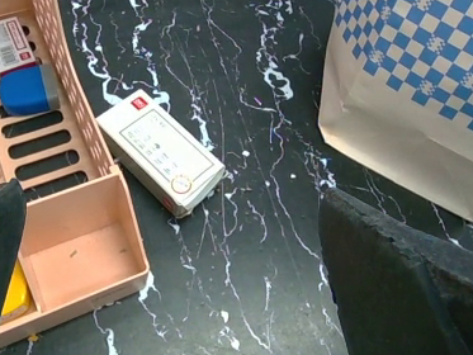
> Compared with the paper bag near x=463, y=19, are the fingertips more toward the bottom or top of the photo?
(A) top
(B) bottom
B
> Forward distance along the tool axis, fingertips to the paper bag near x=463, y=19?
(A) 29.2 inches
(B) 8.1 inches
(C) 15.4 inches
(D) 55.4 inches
B
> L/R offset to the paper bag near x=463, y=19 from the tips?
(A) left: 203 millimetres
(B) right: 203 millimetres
B
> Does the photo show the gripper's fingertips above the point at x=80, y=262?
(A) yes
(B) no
A
